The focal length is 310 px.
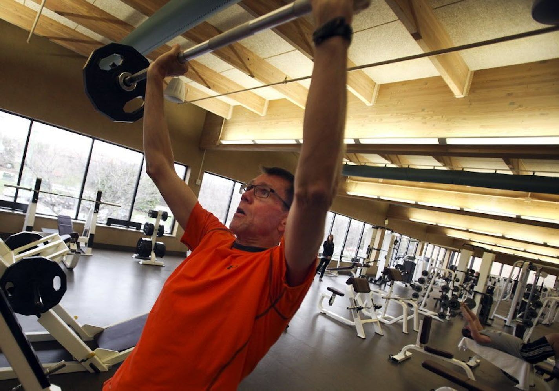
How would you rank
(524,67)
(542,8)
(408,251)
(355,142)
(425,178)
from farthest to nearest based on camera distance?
(408,251), (425,178), (355,142), (524,67), (542,8)

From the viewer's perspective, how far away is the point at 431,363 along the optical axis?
2672 mm

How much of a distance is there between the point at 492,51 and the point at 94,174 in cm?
602

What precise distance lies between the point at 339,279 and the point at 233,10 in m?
8.13

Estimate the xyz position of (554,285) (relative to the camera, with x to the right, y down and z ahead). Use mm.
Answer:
(14686, 4801, 16766)

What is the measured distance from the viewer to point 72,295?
338 cm

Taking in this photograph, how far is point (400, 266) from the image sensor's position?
967cm

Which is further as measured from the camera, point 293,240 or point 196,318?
point 196,318

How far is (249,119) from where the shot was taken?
5465mm

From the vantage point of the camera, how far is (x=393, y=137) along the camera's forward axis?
3.55 metres

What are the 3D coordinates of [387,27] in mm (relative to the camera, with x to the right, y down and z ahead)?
(910, -1422, 2650)

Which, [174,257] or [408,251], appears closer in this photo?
[174,257]

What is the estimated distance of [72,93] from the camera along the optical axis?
205 inches

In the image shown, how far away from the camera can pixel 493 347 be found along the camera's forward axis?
3523mm

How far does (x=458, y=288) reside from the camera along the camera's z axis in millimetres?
7227

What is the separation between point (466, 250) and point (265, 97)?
20.1 feet

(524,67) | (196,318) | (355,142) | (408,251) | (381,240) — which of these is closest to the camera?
(196,318)

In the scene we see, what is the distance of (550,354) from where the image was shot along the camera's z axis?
3.05 meters

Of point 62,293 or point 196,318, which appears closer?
point 196,318

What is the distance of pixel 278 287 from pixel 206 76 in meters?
4.23

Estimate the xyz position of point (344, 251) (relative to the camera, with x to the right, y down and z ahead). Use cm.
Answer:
(231, 200, 1124)

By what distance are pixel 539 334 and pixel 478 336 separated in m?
6.11

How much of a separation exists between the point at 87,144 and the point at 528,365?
22.9ft
